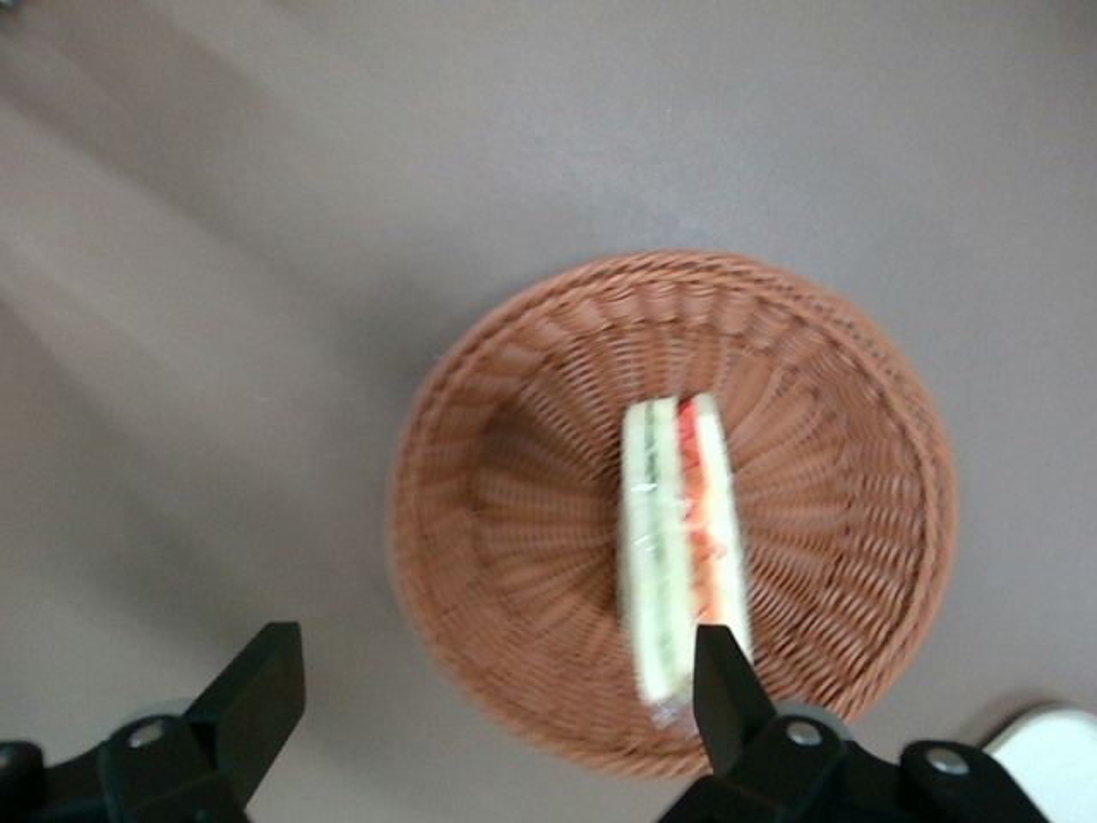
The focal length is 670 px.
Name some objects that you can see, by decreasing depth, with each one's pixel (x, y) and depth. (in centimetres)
1. brown wicker basket: [503, 513]; 39.2 cm
2. wrapped sandwich: [683, 563]; 30.4 cm

